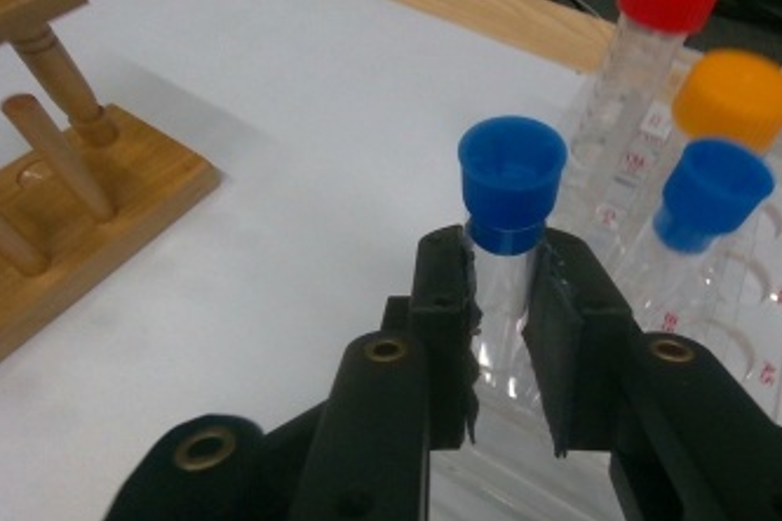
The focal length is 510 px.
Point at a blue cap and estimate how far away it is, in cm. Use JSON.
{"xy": [513, 149], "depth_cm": 6.8}
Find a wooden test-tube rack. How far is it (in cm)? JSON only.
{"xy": [73, 205], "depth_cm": 20.4}
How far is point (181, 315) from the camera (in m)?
0.195
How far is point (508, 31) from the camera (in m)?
0.351
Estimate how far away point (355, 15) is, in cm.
32.0
